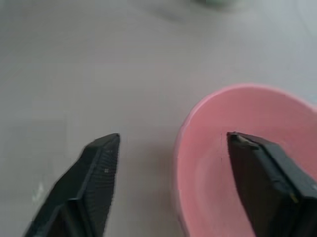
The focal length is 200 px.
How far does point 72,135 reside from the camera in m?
0.159

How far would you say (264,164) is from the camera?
0.220 ft

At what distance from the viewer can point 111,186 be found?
82mm

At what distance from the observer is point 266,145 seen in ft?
0.245

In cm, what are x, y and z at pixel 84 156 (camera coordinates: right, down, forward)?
(-2.6, 1.4, 7.2)

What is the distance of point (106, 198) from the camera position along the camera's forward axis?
0.076 m

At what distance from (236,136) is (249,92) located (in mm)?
65

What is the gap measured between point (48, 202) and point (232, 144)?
80 millimetres

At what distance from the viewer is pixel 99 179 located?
71mm

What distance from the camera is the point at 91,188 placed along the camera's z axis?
6.4 centimetres

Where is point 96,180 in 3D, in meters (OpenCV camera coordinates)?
(-0.021, 0.022, 0.068)

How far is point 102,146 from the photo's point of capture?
79 mm

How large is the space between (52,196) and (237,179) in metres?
0.075

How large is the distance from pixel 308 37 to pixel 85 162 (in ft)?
1.272

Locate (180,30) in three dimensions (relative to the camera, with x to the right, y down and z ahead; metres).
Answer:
(0.030, -0.110, 0.243)

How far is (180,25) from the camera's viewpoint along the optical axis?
0.247m
